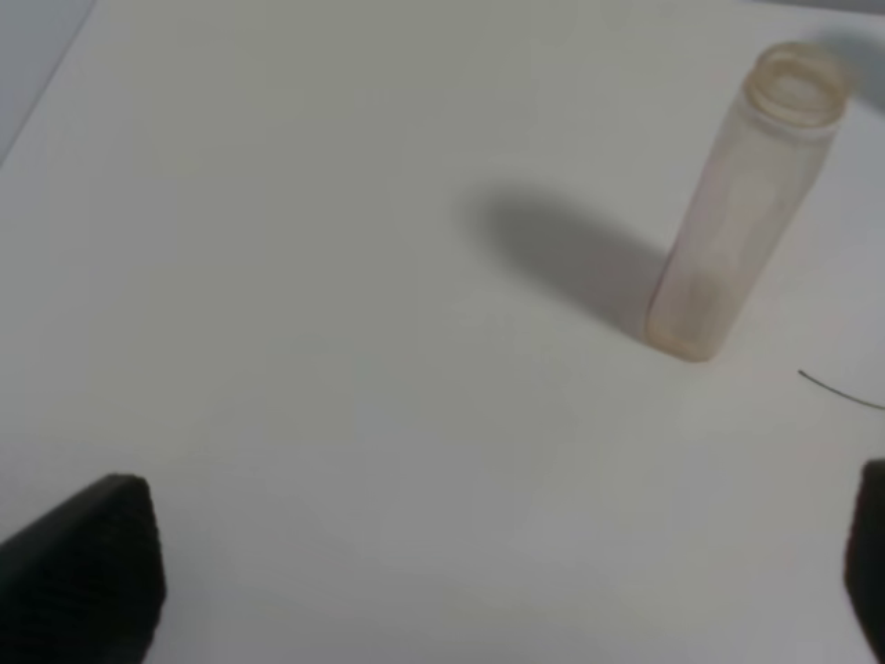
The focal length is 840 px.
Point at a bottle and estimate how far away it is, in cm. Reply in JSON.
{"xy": [781, 121], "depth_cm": 29.8}
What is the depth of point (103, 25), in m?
0.53
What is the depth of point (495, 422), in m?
0.40
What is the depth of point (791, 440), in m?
0.40
